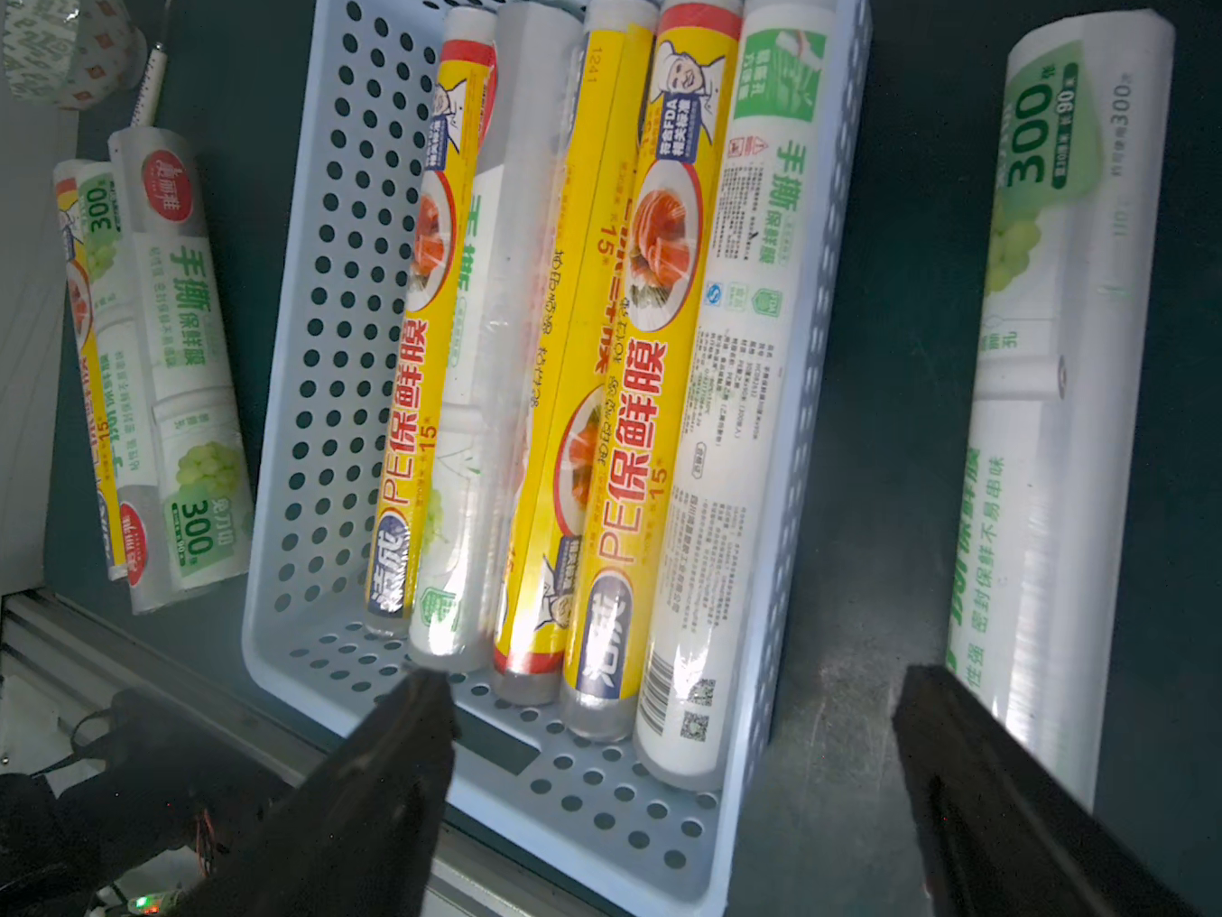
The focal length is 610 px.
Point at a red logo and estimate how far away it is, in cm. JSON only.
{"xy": [166, 172], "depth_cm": 42.0}
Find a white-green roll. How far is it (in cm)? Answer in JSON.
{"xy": [1092, 68], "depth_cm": 19.6}
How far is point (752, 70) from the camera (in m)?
0.24
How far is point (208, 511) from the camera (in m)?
0.39
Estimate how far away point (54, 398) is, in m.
0.57
